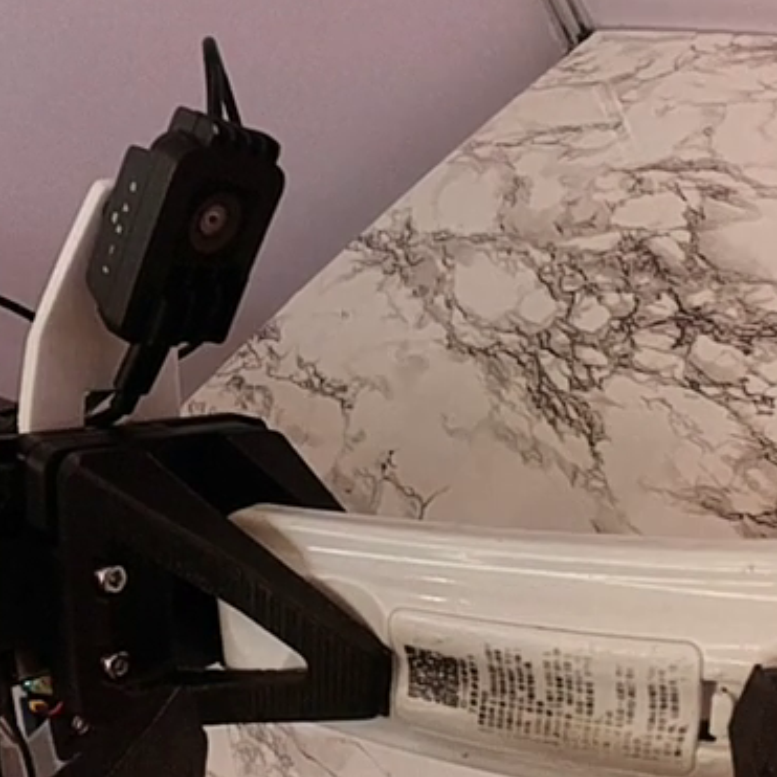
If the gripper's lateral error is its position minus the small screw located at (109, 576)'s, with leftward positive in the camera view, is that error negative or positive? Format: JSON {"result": "negative"}
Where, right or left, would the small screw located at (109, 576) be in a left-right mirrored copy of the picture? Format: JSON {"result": "right"}
